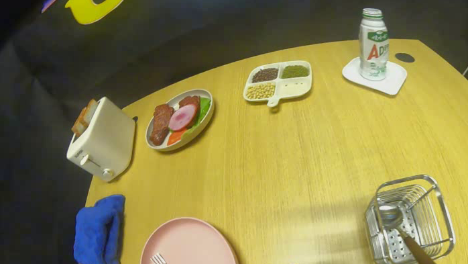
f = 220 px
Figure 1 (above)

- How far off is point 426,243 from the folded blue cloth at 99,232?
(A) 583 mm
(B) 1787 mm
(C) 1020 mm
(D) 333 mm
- (A) 583 mm
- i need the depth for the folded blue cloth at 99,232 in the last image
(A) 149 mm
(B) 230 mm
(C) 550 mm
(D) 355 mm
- (D) 355 mm
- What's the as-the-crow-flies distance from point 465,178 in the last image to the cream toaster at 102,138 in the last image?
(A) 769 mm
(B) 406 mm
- (A) 769 mm
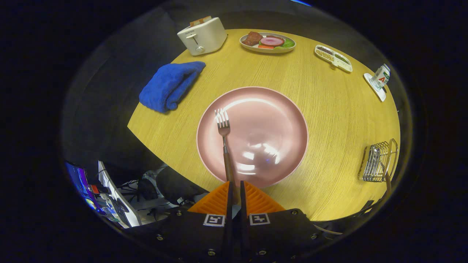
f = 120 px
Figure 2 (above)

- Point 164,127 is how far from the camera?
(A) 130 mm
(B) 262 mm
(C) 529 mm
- (B) 262 mm
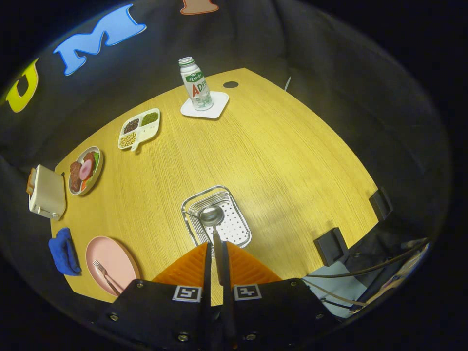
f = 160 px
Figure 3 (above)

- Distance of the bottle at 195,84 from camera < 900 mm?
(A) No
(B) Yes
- (B) Yes
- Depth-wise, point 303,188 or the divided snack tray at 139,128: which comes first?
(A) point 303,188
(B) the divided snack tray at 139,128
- (A) point 303,188
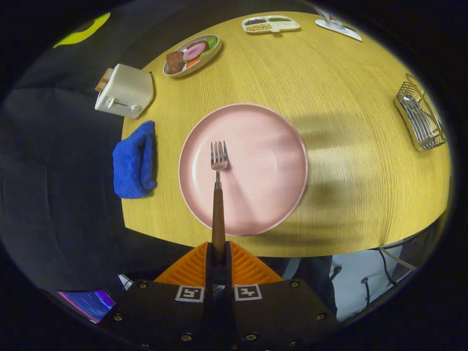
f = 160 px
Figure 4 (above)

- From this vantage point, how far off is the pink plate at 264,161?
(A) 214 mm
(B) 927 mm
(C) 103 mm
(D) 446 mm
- (A) 214 mm
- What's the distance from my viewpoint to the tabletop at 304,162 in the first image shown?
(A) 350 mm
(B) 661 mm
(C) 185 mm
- (A) 350 mm
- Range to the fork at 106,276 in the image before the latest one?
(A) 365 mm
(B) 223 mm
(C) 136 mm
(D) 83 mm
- (B) 223 mm
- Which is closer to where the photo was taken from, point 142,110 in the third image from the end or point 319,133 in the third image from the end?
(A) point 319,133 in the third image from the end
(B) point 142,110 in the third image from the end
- (A) point 319,133 in the third image from the end
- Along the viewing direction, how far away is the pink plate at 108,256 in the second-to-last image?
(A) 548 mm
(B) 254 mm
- (B) 254 mm
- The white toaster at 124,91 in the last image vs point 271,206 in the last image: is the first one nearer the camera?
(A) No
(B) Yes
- (A) No
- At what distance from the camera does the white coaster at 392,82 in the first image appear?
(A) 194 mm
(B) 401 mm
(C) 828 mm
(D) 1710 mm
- (B) 401 mm
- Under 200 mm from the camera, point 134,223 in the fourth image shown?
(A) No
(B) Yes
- (A) No
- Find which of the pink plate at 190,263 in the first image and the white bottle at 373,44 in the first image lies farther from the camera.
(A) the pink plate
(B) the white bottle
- (B) the white bottle
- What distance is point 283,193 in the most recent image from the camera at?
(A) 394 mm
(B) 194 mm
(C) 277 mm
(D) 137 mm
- (B) 194 mm
